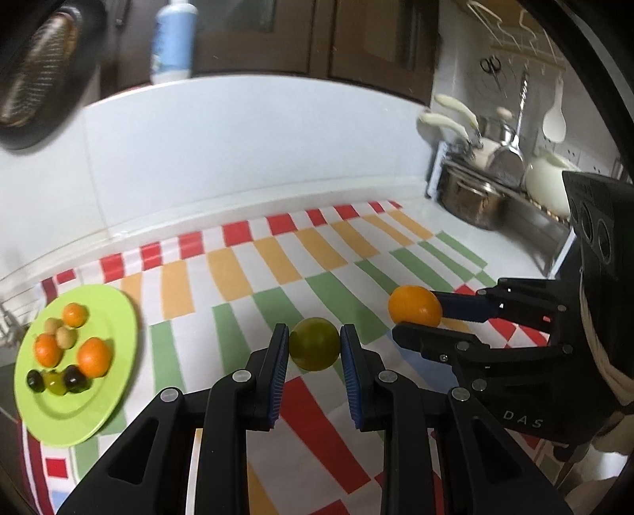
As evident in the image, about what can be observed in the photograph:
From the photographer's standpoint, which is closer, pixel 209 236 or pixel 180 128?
pixel 180 128

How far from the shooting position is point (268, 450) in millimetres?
144

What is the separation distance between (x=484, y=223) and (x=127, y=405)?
2.358 ft

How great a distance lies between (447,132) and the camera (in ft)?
1.697

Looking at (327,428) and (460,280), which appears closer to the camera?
(327,428)

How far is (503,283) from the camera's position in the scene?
0.469ft

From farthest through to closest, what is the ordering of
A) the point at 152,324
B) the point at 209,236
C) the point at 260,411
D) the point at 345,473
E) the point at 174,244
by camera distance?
the point at 209,236, the point at 174,244, the point at 152,324, the point at 345,473, the point at 260,411

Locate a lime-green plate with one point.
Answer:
(115, 317)

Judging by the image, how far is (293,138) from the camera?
350mm

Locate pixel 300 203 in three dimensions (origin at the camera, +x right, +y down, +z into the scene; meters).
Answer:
(-0.025, -0.115, 0.414)

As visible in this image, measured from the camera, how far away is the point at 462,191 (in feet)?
1.583

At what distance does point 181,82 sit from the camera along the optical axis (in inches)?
8.27

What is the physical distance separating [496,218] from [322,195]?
43.9 cm

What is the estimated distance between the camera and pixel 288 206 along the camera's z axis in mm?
405

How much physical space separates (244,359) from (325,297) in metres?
0.117

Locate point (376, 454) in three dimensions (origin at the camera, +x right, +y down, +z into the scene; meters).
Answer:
(0.048, 0.144, 0.145)

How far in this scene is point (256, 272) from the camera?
30.5cm

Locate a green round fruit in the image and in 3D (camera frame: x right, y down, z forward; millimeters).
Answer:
(314,342), at (0, 36, 116)

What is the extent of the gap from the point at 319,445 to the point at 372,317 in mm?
149
